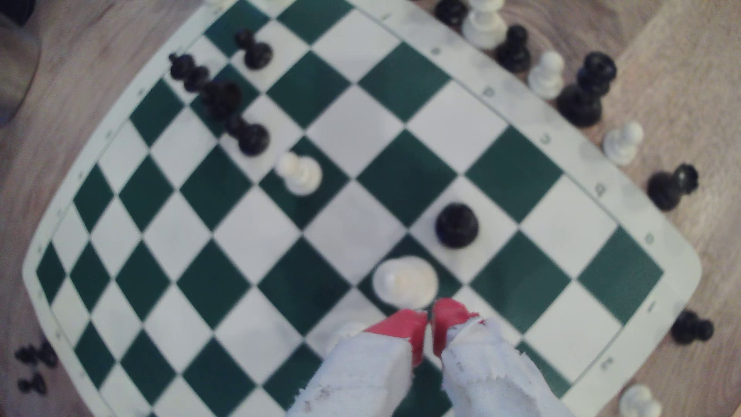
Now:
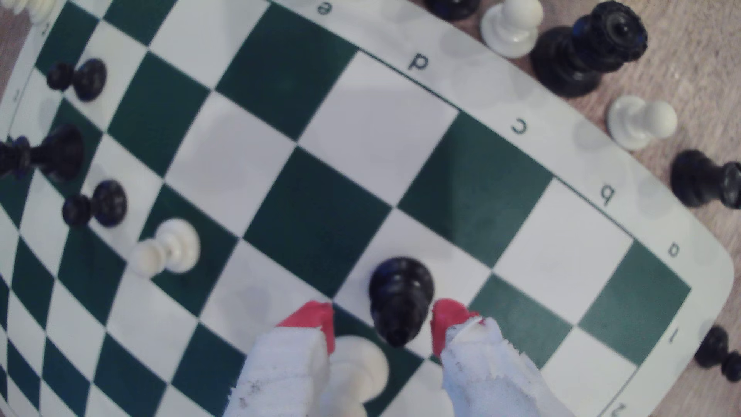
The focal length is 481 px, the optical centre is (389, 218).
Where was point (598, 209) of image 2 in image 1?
[593, 199]
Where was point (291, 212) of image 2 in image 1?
[392, 167]
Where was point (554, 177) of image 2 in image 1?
[563, 174]
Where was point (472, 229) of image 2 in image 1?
[508, 197]
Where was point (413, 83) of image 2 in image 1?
[482, 104]
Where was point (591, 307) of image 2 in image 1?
[585, 268]
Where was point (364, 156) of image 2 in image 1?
[446, 141]
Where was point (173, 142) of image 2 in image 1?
[317, 110]
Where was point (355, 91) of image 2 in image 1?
[447, 102]
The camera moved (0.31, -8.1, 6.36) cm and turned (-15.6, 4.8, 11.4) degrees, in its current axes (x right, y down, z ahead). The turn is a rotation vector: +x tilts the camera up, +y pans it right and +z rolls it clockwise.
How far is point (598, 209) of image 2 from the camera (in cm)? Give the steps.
Match in image 1: (593, 199)
Lens distortion: too large to triangulate
Depth ≈ 14.3 cm
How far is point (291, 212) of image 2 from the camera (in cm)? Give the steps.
Match in image 1: (392, 167)
Lens distortion: small
With the camera's turn undone = (392, 167) rotated by (15.6, -4.8, -11.4) degrees = (326, 32)
Shift in y = 32 − 212 = -180 px
Pixels from centre = 32 − 218 = -186 px
Depth = (focal length × move down − pixels from centre × move ahead) ÷ shift = (481 × (-8.1) − (-186) × 6.36) ÷ (-180) = (-3896.1 − (-1182.96)) ÷ (-180) = -2713.14 ÷ (-180) = 15.1 cm
